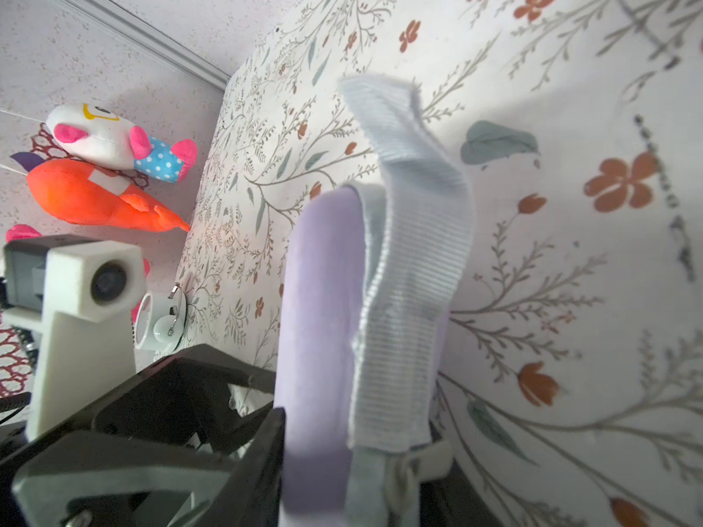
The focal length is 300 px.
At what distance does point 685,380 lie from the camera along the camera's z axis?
7.0 centimetres

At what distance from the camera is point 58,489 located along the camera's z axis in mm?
94

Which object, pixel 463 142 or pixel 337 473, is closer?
pixel 337 473

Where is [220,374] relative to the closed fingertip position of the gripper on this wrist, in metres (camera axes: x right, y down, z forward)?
(-0.075, 0.011, 0.074)

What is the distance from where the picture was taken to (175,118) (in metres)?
0.601

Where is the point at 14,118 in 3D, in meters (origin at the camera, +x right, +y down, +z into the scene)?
(-0.535, -0.214, 0.451)

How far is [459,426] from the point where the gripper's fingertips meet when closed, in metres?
0.042

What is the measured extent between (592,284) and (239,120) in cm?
47.3

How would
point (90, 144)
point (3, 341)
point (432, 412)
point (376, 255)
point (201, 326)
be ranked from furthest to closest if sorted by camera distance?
point (3, 341) > point (90, 144) > point (201, 326) > point (432, 412) > point (376, 255)

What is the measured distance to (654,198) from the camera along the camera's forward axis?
3.20 inches

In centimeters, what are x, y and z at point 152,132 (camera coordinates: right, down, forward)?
(-40.1, -24.6, 58.1)

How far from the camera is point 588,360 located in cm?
8.4

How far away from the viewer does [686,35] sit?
8.3 cm

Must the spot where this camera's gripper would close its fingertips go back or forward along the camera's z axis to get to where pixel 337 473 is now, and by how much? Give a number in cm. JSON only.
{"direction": "back", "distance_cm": 2.5}

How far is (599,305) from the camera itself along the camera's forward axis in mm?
85

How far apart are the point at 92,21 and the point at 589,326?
79.8 cm

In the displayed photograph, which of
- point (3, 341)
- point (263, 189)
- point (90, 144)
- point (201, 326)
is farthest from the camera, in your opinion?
point (3, 341)

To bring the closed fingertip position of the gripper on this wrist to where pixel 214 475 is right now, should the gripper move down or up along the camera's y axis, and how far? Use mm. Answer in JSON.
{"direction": "down", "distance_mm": 20}

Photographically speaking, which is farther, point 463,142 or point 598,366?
point 463,142

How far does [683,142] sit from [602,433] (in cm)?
7.5

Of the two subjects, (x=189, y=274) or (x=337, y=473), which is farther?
(x=189, y=274)

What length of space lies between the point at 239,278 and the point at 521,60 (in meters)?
0.278

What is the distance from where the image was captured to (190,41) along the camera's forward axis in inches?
21.62

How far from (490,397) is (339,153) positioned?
6.48 inches

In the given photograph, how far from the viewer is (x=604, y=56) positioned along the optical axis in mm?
97

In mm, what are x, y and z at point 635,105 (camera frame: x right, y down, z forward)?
(85, -44, 88)

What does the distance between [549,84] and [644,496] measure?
11.8cm
